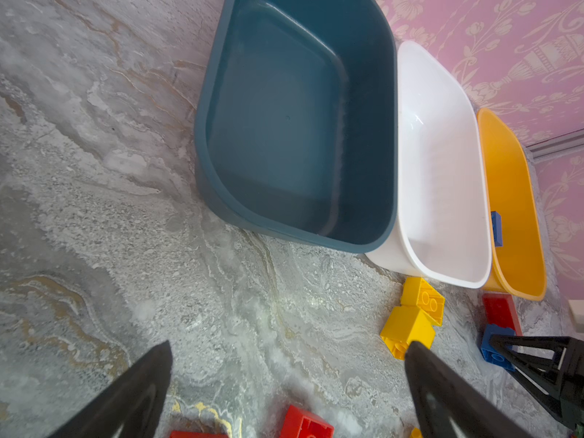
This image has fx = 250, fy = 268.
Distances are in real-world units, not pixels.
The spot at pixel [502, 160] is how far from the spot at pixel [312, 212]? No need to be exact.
approximately 40 cm
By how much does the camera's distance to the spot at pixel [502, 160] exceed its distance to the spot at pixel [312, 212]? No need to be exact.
approximately 19 cm
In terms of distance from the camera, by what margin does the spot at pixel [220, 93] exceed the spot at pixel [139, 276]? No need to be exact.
approximately 5 cm
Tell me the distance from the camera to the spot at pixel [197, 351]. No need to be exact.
approximately 17 cm
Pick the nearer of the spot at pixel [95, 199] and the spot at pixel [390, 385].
the spot at pixel [95, 199]
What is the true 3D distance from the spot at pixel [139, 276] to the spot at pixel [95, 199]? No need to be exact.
approximately 5 cm
